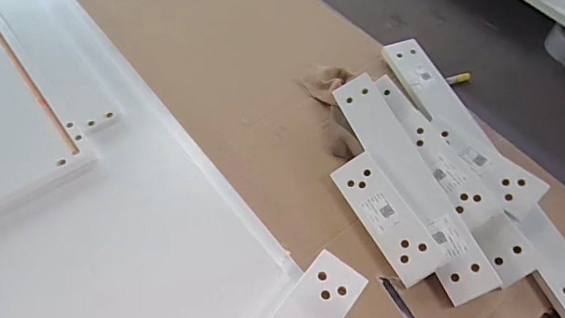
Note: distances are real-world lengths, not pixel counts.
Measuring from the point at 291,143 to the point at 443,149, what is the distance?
244 millimetres

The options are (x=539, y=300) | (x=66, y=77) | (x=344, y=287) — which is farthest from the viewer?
(x=66, y=77)

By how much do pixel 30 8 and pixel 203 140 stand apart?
43.0cm

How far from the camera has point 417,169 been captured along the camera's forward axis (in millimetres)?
663

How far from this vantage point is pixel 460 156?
0.688 m

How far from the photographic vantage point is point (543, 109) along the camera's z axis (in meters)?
0.943

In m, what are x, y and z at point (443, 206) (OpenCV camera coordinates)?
(0.232, 0.069, 0.629)

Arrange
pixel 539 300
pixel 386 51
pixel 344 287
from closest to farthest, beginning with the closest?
1. pixel 344 287
2. pixel 539 300
3. pixel 386 51

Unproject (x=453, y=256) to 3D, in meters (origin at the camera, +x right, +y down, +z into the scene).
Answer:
(0.237, 0.135, 0.602)

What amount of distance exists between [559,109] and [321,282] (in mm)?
706

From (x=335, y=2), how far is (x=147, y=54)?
0.436 meters

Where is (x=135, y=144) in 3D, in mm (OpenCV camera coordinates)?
(-222, -21, 664)

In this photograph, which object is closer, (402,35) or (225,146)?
(225,146)

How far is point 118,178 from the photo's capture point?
2.095ft

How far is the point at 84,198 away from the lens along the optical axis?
0.622 metres

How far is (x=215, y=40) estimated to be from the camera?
90.4cm

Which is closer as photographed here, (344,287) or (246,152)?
(344,287)

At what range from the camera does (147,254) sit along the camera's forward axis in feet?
1.992

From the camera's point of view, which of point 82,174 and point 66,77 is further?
point 66,77

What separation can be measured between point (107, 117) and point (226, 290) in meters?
0.329

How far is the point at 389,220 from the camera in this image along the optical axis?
2.073 ft

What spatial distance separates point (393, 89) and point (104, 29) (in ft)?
1.881

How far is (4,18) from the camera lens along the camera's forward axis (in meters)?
0.799
